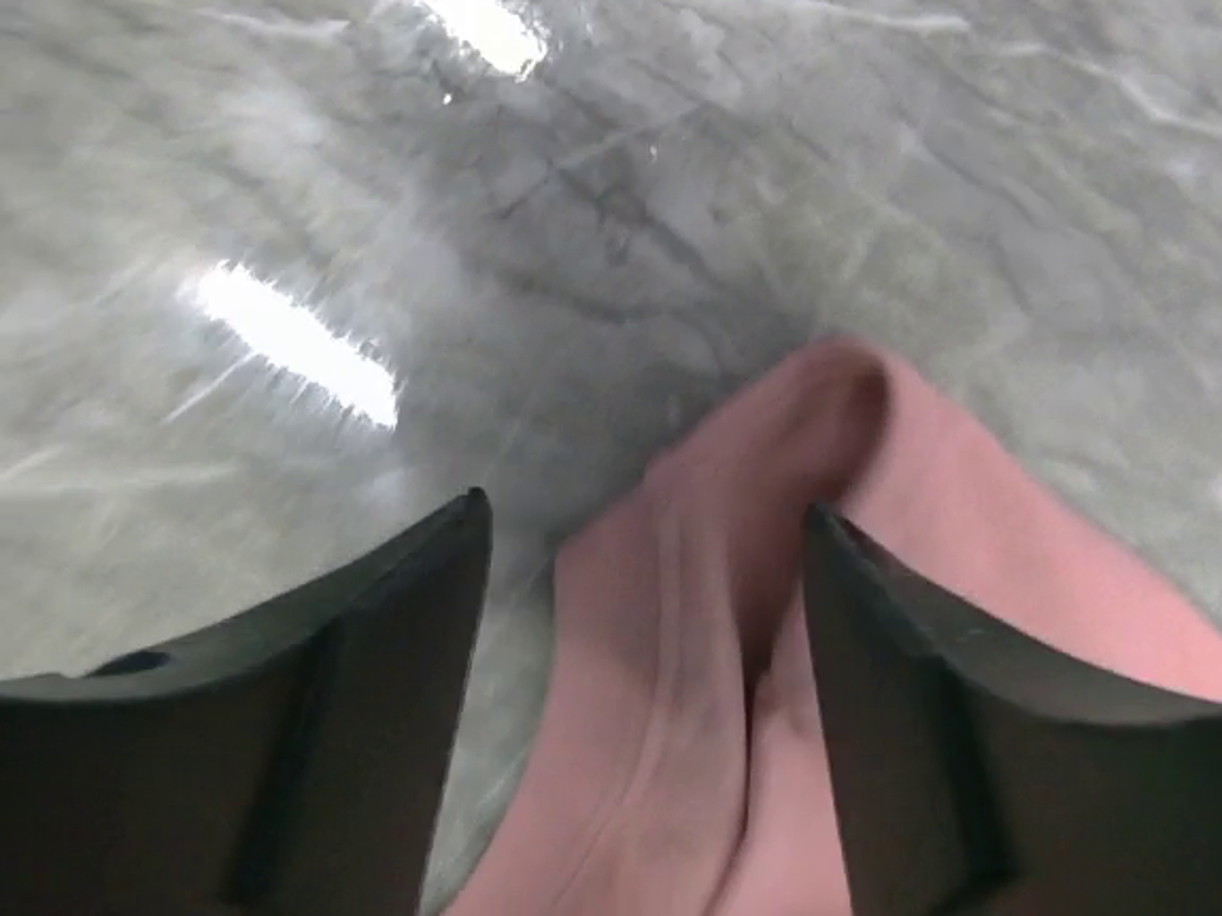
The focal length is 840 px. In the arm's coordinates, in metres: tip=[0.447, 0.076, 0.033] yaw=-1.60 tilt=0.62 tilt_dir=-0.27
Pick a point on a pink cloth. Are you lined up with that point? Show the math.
Pink cloth: pixel (672, 802)
Going straight down, the gripper lands at: (634, 487)
Error right in the image ~ 0.007 m
Error up in the image ~ -0.068 m
Image right, in the arm's axes = (cos(yaw), sin(yaw)) = (cos(-1.60), sin(-1.60)) = (-0.029, -1.000)
Image up, in the arm's axes = (-sin(yaw), cos(yaw)) = (1.000, -0.029)
Move = error right * image right + error up * image up = 0.007 * (-0.029, -1.000) + (-0.068) * (1.000, -0.029) = (-0.068, -0.005) m
Goal = tip + move = (0.447, 0.076) + (-0.068, -0.005) = (0.379, 0.071) m
Distance to move = sqrt((-0.068)**2 + (-0.005)**2) = 0.068 m
Lined up (within 0.02 m)? 0.068 >= 0.02, so no
